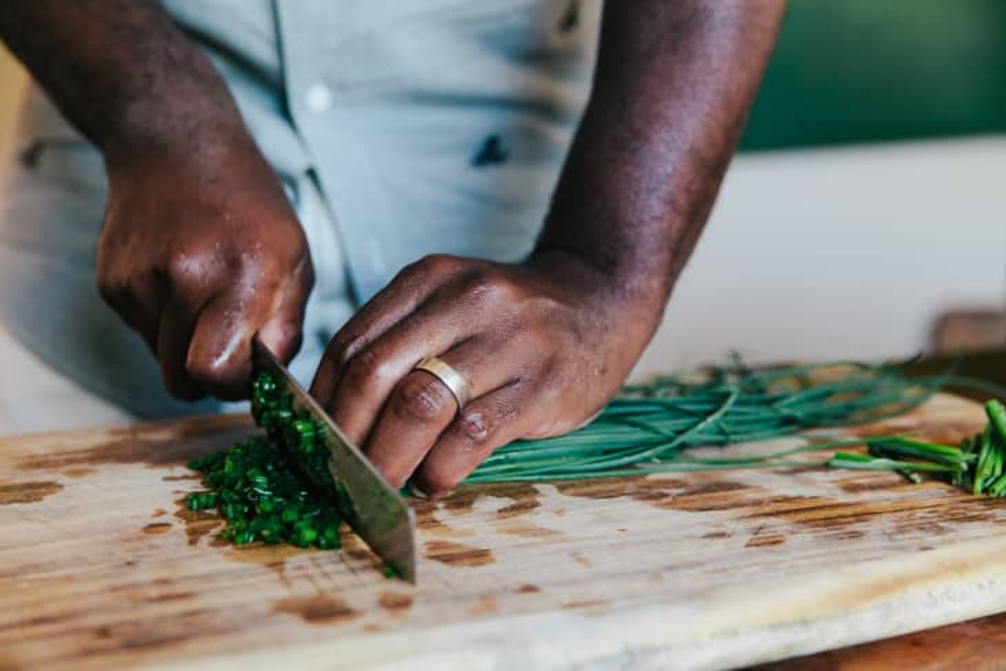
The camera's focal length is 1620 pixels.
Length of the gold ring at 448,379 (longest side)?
23 mm

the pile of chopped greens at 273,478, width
64 mm

